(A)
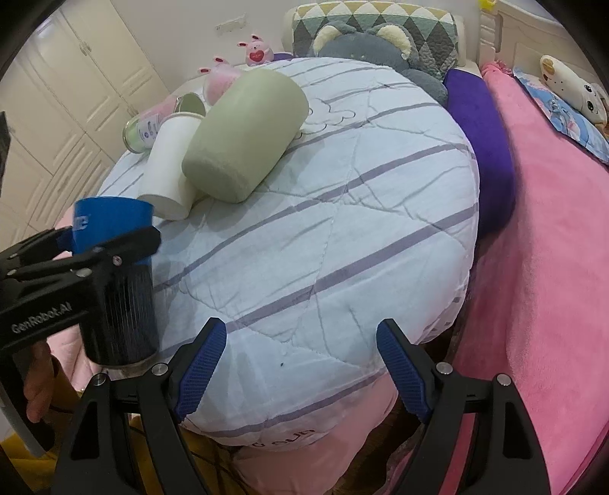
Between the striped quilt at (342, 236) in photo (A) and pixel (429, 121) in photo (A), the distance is 161 millimetres.
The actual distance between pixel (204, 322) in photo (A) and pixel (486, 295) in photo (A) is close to 515 millimetres.
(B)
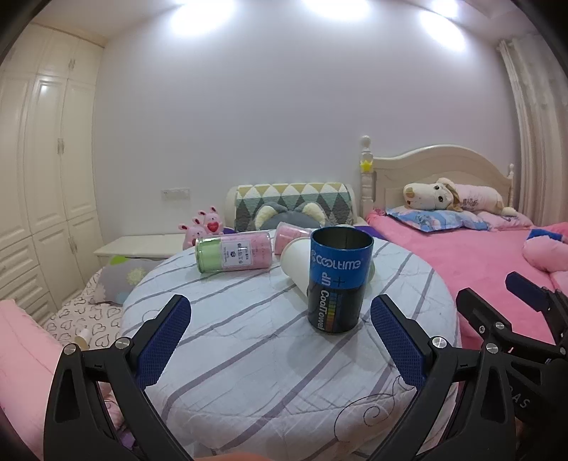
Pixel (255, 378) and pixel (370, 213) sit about 1331 millimetres from each other.
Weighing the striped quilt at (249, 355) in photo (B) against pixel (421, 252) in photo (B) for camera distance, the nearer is the striped quilt at (249, 355) in photo (B).
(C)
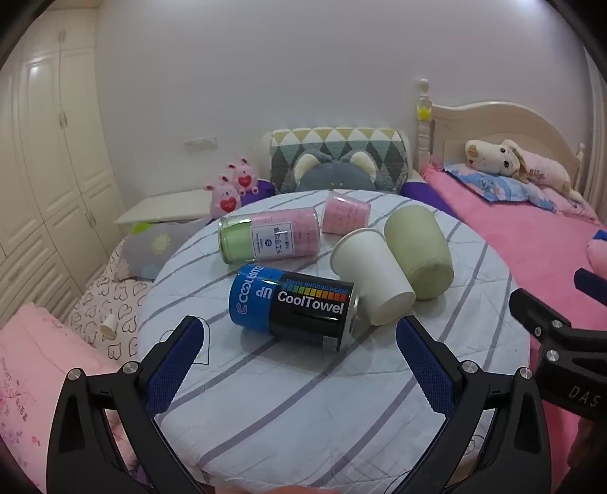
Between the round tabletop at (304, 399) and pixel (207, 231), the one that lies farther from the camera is pixel (207, 231).
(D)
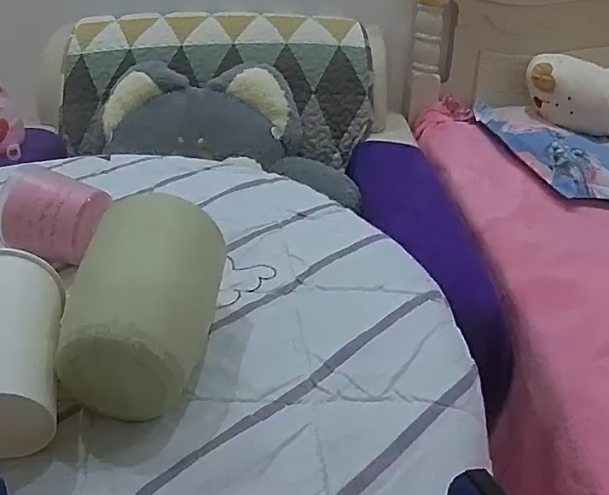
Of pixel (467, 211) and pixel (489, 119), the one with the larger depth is pixel (489, 119).
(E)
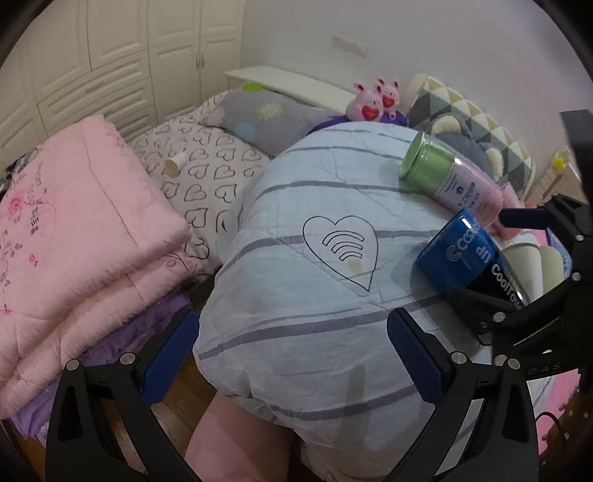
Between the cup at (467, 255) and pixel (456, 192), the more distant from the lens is pixel (456, 192).
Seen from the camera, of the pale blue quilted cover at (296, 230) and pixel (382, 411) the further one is the pale blue quilted cover at (296, 230).
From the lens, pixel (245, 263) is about 171 millimetres away.
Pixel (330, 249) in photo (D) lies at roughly 383 millimetres from the camera.
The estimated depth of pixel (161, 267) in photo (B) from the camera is 404 millimetres.
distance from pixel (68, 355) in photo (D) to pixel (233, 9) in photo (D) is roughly 1119 millimetres
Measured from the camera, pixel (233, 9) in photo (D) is 1146 millimetres away.
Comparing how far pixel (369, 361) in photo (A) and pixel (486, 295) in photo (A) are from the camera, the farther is pixel (486, 295) in photo (A).
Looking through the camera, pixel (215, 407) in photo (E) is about 253 millimetres away.
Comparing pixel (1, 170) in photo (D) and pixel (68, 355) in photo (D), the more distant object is pixel (1, 170) in photo (D).
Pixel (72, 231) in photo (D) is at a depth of 319 millimetres.
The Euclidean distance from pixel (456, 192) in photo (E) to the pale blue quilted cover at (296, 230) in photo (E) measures 186 millimetres.
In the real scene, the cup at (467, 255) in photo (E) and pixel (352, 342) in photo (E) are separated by 102 millimetres, point to point.
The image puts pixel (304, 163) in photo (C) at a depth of 979 millimetres.
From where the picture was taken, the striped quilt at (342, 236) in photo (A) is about 146 millimetres away.
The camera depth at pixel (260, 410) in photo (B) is 134 millimetres.
